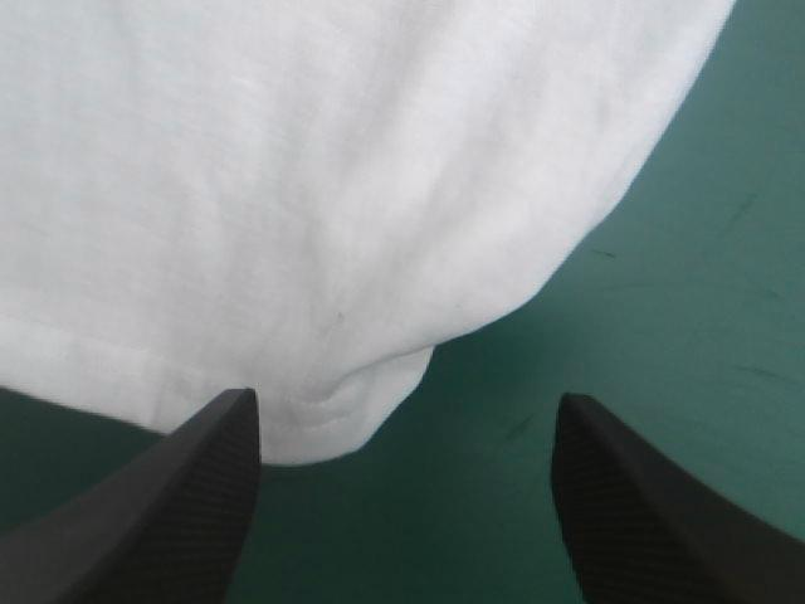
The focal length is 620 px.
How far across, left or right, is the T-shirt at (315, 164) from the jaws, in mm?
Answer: For the T-shirt at (315, 164): 23 mm to the left.
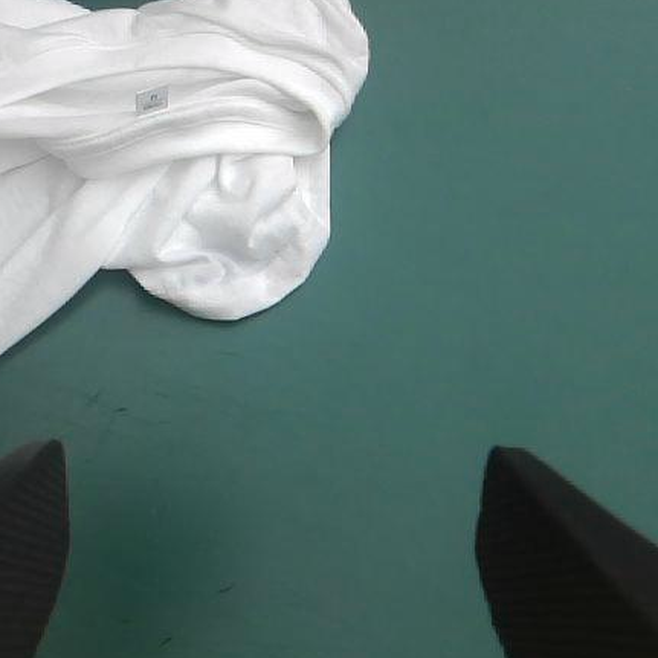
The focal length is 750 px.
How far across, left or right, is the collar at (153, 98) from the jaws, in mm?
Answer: For the collar at (153, 98): 56 mm to the left.
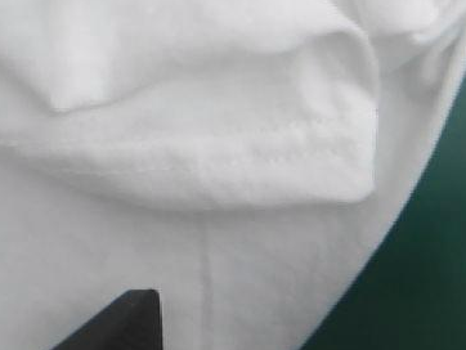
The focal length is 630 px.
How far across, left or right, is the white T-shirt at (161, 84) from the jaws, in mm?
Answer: For the white T-shirt at (161, 84): 32 mm to the left.
